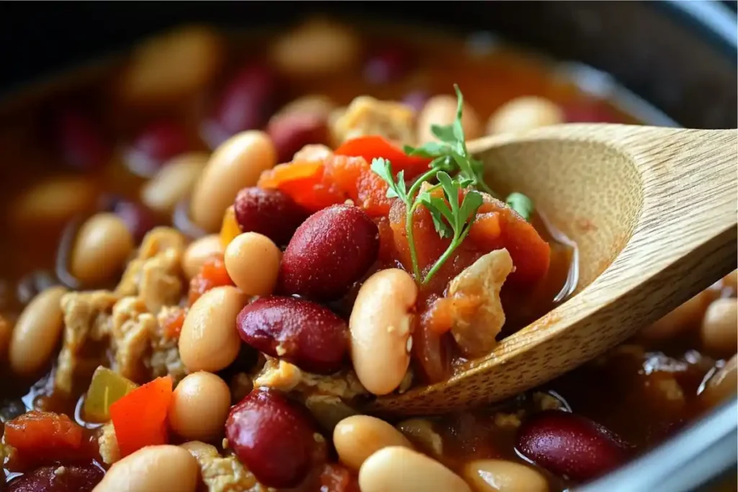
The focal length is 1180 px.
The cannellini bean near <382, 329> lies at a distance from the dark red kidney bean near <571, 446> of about 0.030 m.
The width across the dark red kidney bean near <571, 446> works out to 0.008 m.
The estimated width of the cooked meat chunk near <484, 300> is 0.007 m.
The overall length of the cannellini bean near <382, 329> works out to 0.016 m.
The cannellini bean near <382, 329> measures 0.008 m across.
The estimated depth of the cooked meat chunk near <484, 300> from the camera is 0.151 m.
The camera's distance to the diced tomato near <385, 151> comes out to 0.167 m.
